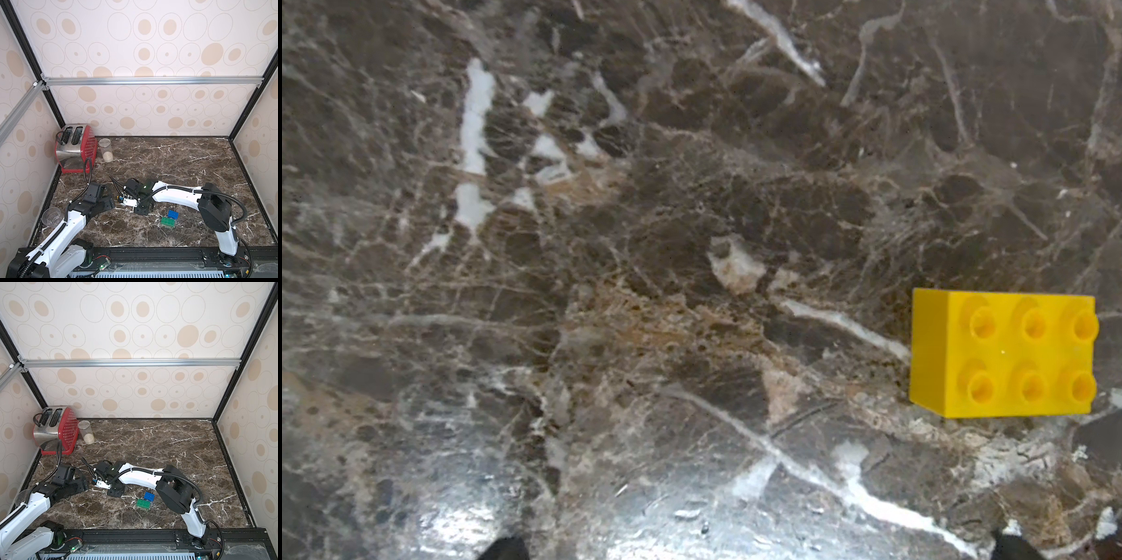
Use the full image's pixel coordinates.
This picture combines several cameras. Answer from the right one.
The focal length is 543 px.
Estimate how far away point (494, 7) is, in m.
0.13
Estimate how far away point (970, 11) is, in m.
0.17
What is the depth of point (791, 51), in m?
0.15
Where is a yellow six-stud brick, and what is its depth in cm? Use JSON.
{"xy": [1003, 352], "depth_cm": 14.6}
